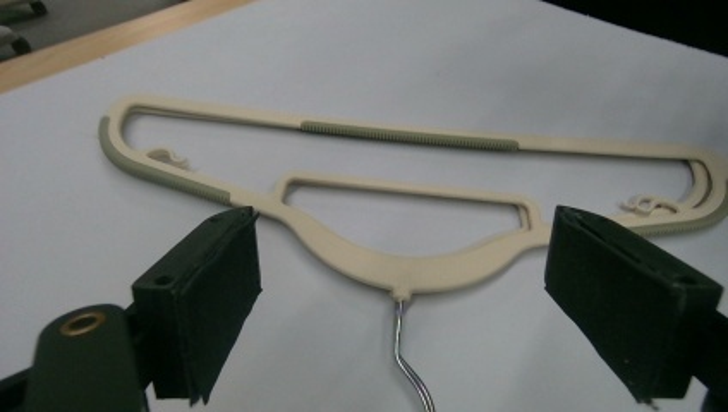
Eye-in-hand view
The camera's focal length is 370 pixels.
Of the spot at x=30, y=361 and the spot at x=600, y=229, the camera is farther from the spot at x=30, y=361.
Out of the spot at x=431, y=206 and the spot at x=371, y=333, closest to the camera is the spot at x=371, y=333.
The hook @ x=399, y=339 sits 17.3 cm from the camera.
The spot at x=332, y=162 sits 24.6 cm from the camera.
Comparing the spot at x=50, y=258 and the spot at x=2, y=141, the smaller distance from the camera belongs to the spot at x=50, y=258.
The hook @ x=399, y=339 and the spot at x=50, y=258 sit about 18.6 cm from each other.
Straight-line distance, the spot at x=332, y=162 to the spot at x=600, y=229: 18.3 cm.
